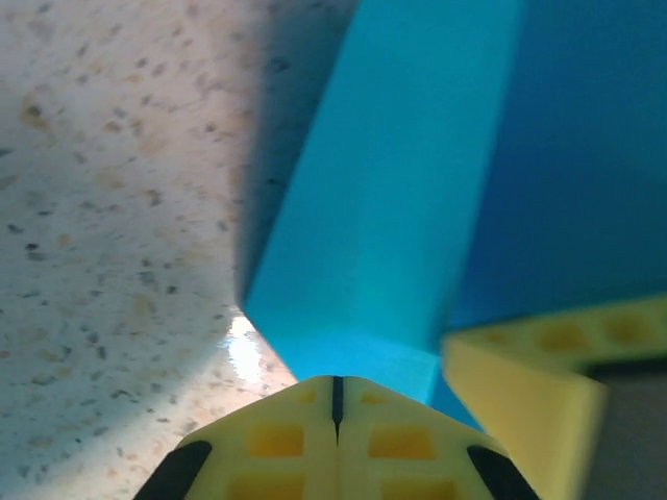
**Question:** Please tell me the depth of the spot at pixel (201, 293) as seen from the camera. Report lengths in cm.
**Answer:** 9.9 centimeters

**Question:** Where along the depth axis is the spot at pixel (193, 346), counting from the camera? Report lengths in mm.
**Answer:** 100 millimeters

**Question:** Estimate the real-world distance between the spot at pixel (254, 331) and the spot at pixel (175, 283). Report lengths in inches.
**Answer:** 1.1 inches

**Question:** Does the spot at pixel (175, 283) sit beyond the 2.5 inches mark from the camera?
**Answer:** Yes

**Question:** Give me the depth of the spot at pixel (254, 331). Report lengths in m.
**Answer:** 0.111 meters

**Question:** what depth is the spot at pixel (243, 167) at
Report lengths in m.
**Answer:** 0.100 meters

